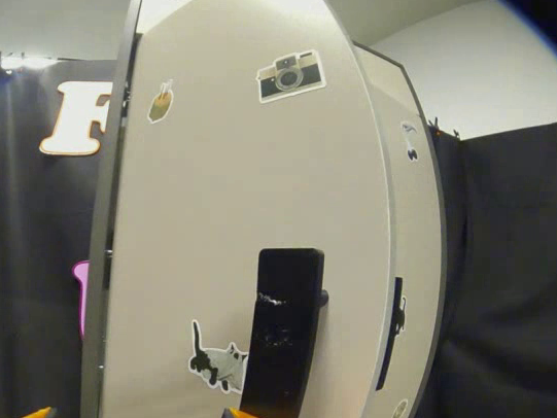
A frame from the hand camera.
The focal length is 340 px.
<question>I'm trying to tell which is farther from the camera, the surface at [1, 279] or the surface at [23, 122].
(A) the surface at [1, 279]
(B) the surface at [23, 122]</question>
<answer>B</answer>
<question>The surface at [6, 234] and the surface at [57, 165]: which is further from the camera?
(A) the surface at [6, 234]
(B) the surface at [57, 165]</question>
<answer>B</answer>
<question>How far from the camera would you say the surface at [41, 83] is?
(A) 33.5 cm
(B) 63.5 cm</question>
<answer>B</answer>
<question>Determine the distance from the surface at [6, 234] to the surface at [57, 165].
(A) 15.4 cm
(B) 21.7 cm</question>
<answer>B</answer>
